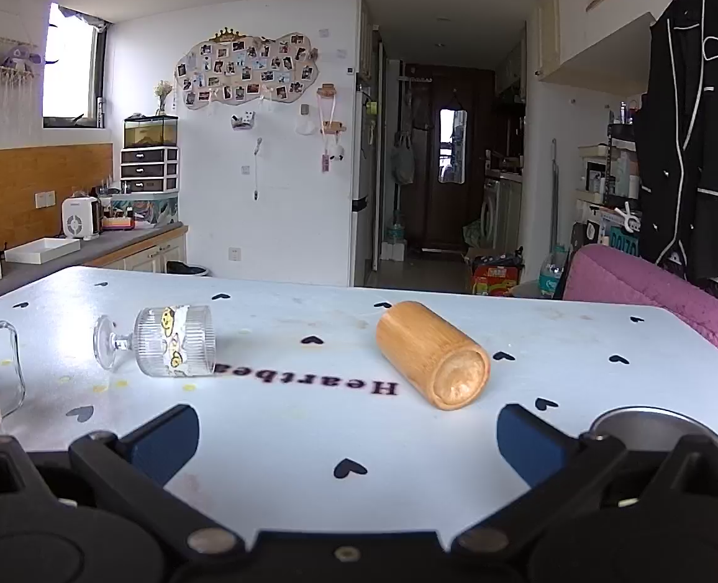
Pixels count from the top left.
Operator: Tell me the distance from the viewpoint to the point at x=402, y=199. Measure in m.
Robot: 4.65
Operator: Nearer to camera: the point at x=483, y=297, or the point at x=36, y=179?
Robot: point at x=483, y=297
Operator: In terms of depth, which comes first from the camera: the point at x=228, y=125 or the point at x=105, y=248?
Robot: point at x=105, y=248
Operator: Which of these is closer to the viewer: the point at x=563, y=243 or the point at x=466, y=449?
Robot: point at x=466, y=449
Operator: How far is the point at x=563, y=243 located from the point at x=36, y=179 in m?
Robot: 3.01
